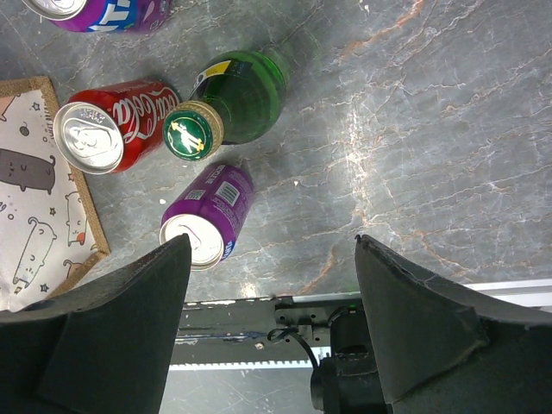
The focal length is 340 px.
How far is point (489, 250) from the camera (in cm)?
37.0
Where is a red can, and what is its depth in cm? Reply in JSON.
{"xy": [108, 127], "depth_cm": 24.0}
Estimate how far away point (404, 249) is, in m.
0.382
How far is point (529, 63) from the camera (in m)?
0.289
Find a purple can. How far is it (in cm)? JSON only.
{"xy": [210, 211], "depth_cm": 26.9}
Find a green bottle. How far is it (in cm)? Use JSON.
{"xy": [235, 105], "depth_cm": 19.3}
